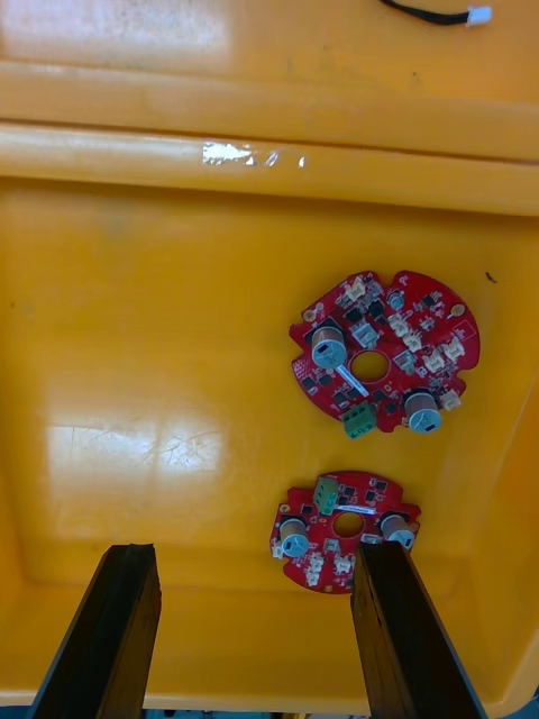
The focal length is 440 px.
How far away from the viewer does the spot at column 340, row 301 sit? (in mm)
207 millimetres, roughly.

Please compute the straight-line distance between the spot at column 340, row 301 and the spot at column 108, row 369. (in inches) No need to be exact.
roughly 5 inches

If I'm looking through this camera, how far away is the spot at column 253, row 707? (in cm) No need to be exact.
I'd say 26 centimetres.

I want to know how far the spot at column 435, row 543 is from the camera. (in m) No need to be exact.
Approximately 0.29 metres.

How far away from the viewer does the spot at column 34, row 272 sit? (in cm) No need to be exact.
Somewhere near 21 centimetres.

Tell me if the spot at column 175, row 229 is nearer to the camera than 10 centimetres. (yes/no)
no

